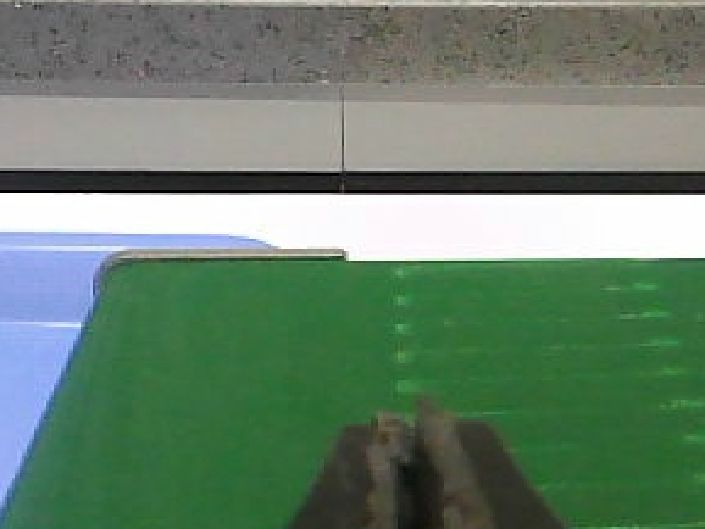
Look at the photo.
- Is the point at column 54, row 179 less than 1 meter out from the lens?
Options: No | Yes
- Yes
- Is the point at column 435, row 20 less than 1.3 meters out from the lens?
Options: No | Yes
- Yes
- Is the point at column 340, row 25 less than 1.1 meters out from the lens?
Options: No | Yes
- Yes
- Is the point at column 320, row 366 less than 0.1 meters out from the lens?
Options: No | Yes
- No
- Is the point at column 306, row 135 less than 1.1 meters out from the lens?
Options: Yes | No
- Yes
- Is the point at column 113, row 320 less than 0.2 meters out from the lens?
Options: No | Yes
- No
